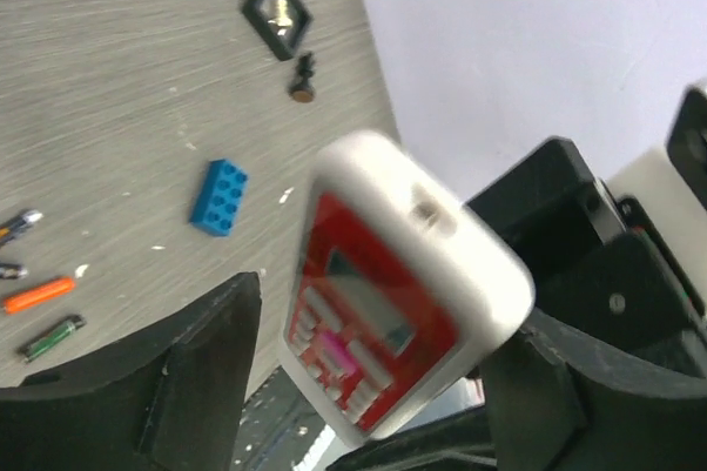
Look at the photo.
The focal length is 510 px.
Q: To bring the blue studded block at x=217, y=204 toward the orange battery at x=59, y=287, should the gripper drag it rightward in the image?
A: no
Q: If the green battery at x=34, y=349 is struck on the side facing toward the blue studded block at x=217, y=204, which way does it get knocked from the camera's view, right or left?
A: left
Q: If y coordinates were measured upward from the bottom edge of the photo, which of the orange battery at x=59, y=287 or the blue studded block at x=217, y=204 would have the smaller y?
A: the orange battery
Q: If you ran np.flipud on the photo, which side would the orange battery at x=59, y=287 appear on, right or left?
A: left
